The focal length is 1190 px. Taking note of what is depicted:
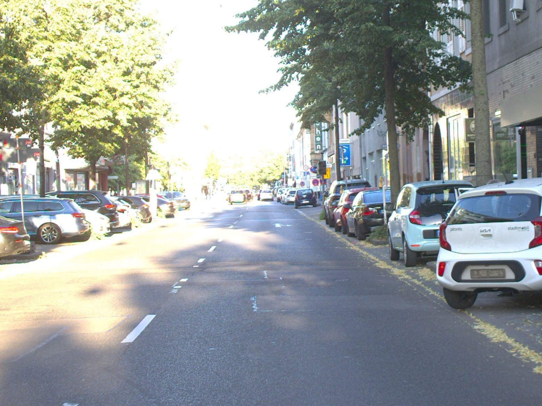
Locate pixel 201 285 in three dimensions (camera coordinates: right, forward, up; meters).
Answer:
(-1.10, 18.92, -1.31)

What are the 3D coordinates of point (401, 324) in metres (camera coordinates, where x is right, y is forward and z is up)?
(1.45, 13.20, -1.34)

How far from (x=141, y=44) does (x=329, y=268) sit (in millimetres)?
28442

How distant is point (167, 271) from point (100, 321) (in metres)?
8.91

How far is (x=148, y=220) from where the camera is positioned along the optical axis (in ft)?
170

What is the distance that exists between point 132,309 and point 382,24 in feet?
45.8

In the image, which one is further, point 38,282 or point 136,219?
point 136,219

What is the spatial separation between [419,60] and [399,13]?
1.41 meters

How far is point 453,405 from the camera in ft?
27.3

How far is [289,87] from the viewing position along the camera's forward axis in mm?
30062

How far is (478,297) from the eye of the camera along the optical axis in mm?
14187

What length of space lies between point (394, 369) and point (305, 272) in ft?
38.6

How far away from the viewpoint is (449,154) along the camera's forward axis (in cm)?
4579

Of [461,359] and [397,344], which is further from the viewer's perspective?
[397,344]

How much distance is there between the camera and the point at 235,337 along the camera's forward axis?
40.2 feet

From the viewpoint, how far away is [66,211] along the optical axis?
3745 centimetres

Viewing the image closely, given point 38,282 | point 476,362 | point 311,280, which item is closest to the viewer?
point 476,362

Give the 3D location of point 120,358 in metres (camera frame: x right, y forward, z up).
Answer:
(-1.36, 10.67, -1.39)

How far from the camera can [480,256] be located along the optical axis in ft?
44.8

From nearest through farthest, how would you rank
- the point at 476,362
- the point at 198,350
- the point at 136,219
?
the point at 476,362 < the point at 198,350 < the point at 136,219

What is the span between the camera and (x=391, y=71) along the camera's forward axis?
31762 millimetres

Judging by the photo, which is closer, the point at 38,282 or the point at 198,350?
the point at 198,350

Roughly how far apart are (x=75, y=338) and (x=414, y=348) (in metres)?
3.60
